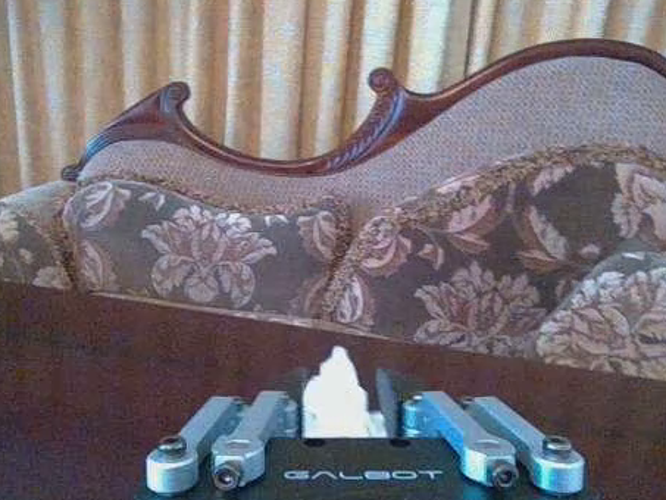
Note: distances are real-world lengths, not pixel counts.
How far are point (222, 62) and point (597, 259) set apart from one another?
143.5cm

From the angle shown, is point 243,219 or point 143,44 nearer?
point 243,219

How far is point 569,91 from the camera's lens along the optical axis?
1.378m

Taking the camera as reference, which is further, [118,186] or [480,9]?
[480,9]

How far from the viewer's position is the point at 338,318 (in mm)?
1310

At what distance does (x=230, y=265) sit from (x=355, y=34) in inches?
39.87

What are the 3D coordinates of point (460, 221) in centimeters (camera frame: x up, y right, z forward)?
(6.2, 27.8, 126.3)

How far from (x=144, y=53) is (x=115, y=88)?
0.190 meters

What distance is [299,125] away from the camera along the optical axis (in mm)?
2061

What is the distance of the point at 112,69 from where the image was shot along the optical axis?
2119 mm

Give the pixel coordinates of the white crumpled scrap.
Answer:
(338, 393)

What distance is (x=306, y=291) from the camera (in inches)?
53.95

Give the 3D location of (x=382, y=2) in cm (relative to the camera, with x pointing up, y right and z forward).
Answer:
(80.3, 16.2, 187.0)

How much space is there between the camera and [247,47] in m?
2.006

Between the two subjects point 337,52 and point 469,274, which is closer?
point 469,274

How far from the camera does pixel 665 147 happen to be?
1.360m

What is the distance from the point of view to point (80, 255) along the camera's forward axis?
1.375 m

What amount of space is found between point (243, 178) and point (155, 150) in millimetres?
255
